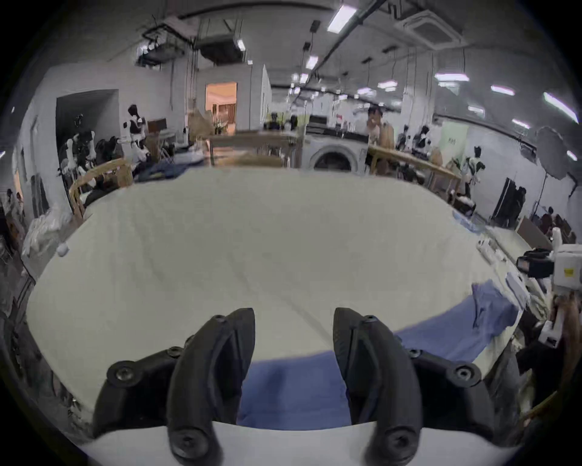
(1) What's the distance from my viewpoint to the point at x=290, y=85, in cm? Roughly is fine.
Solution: ~522 centimetres
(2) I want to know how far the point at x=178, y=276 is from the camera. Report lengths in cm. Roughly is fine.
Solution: ~27 centimetres
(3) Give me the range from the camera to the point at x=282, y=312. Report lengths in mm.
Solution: ~247 millimetres
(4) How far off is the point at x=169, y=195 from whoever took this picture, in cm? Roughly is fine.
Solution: ~55 centimetres
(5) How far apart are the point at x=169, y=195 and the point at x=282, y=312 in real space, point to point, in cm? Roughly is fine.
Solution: ~61 centimetres
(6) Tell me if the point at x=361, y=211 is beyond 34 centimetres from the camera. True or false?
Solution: True
